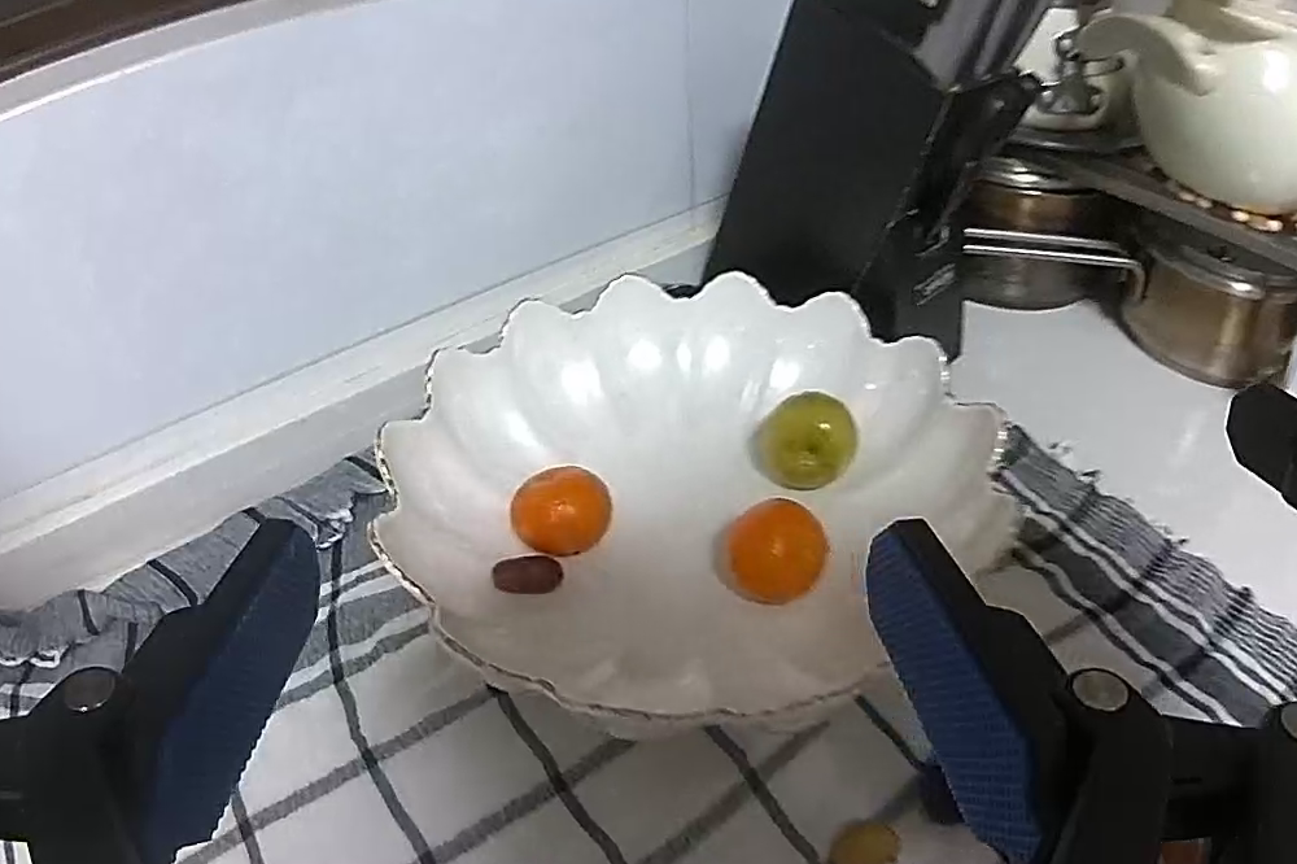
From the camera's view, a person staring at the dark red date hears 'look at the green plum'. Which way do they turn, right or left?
right
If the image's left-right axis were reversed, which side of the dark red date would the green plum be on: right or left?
left
